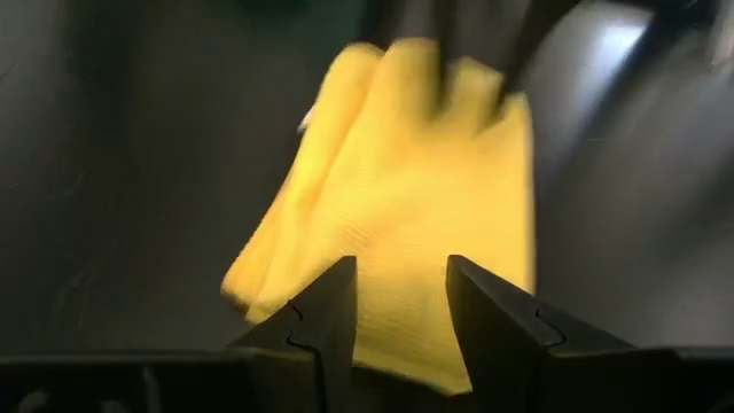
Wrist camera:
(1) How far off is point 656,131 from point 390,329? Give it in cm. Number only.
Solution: 25.8
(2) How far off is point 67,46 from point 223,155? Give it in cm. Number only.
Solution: 12.0
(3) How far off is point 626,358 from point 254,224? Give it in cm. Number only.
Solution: 13.7
